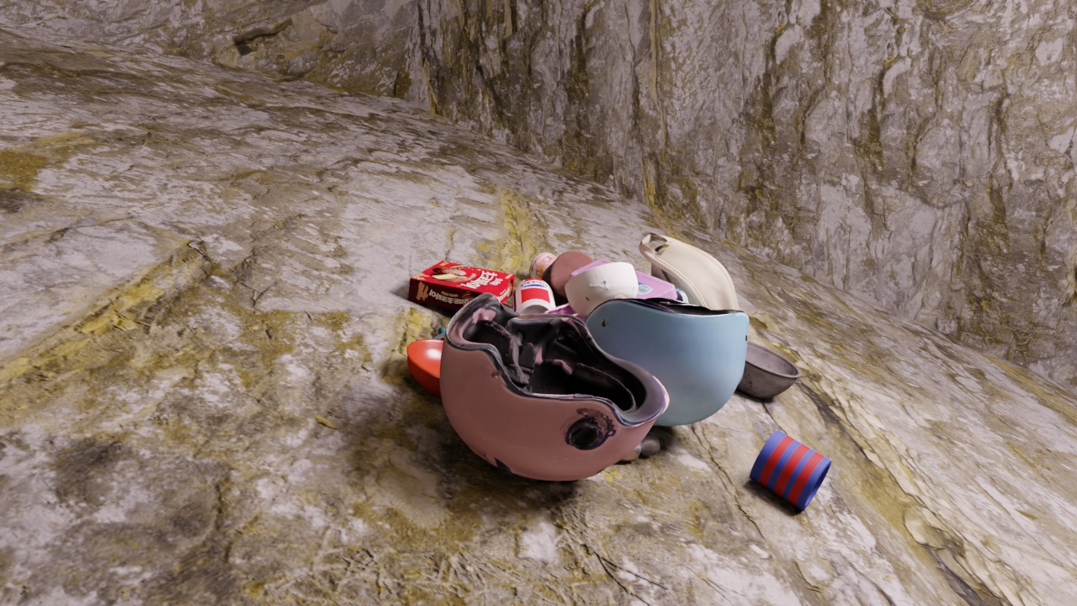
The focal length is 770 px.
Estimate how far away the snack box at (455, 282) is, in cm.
126.7
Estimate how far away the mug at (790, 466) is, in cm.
102.6
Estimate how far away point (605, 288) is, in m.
1.07
